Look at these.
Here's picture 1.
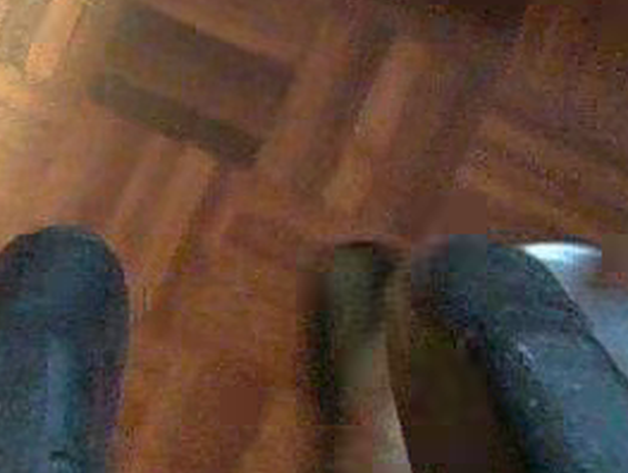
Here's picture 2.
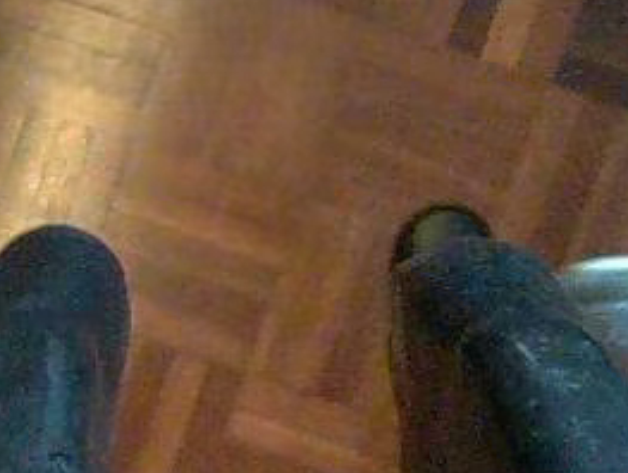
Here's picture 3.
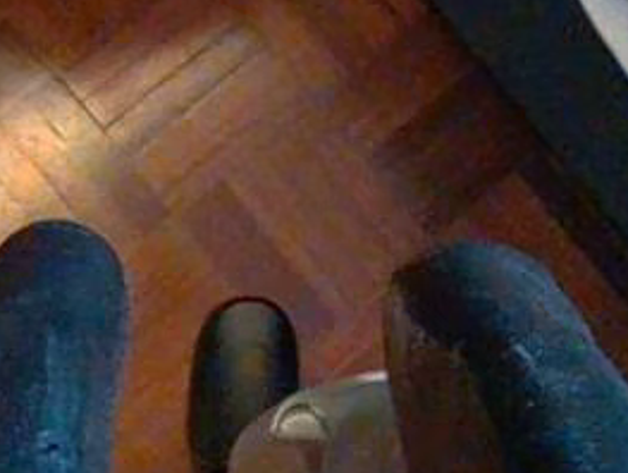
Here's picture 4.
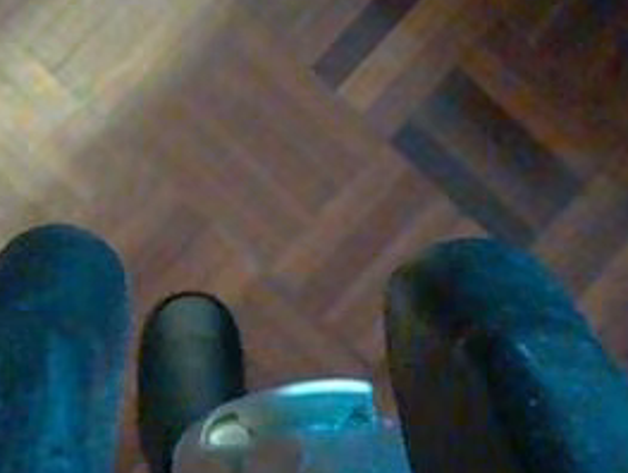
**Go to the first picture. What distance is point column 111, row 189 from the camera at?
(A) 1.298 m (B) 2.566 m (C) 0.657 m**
C

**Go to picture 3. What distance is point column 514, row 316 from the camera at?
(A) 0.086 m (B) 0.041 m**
A

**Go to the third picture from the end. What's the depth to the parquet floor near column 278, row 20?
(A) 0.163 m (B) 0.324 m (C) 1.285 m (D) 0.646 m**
D

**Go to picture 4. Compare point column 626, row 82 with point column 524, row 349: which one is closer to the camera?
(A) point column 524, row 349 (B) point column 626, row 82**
A

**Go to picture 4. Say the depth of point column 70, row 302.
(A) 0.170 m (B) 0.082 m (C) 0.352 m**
B

